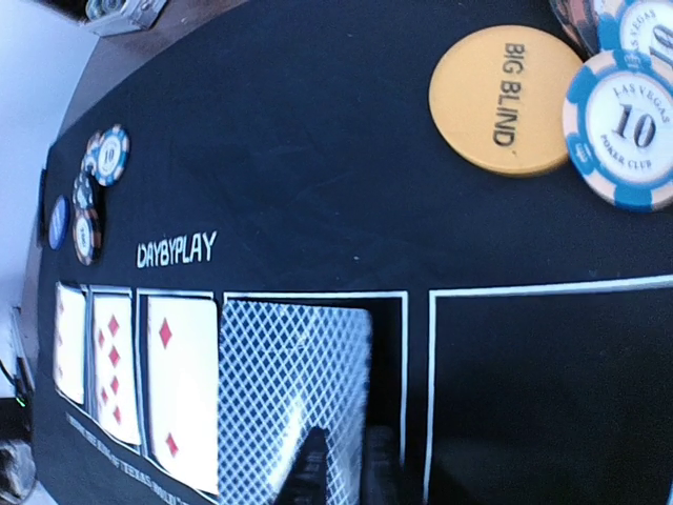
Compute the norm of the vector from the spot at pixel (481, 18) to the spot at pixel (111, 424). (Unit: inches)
11 in
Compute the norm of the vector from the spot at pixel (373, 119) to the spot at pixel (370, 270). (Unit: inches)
2 in
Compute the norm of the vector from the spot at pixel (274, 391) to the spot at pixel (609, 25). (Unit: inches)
6 in
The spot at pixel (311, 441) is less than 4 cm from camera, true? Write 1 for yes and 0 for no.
0
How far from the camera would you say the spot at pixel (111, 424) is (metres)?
0.17 m
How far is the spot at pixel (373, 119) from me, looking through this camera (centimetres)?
11 cm
